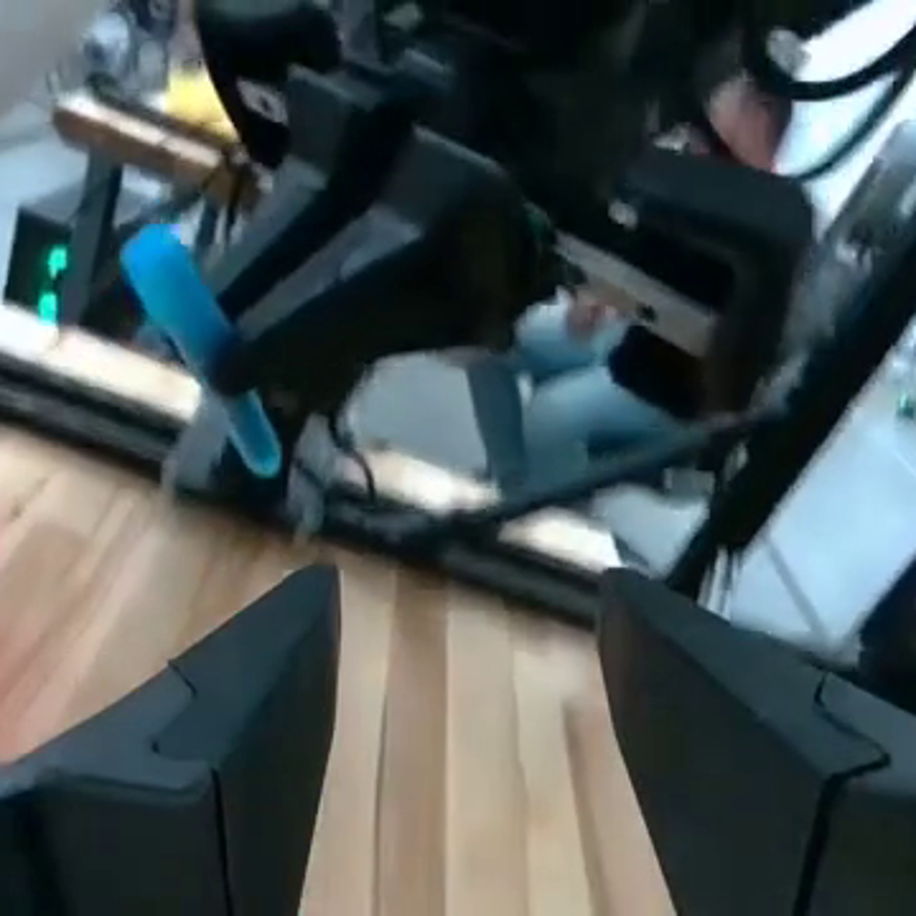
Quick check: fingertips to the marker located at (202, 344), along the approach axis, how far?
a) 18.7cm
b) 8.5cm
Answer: b) 8.5cm
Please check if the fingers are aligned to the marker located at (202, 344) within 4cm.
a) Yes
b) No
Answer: b) No
